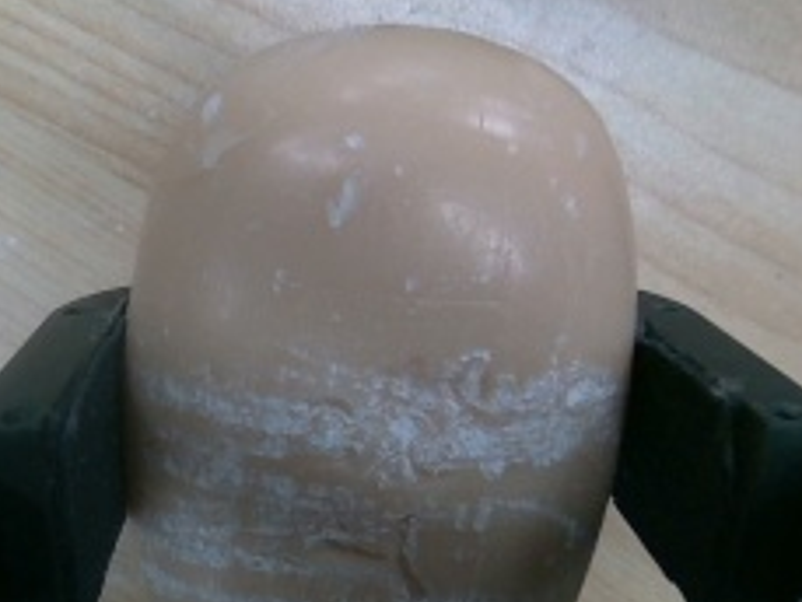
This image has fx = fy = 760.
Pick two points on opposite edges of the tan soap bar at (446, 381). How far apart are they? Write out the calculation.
True span ≈ 5.1 cm
Endpoints: (131, 381), (625, 381)
Apparent span = 625 − 131 = 494 px
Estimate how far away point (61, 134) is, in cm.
12.0
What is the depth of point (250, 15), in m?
0.12
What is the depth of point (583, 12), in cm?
12.0
